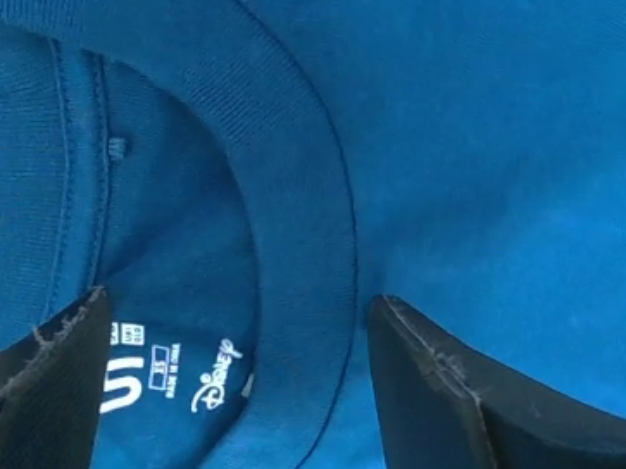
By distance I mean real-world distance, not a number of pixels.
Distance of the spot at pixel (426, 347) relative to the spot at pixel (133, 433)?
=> About 7.5 centimeters
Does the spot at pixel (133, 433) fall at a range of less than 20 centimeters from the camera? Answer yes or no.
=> Yes
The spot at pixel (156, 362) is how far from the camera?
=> About 14.7 centimeters
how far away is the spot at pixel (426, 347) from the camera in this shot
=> About 11.6 centimeters
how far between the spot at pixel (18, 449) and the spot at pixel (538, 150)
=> About 11.7 centimeters
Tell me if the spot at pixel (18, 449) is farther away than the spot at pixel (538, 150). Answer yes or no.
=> No
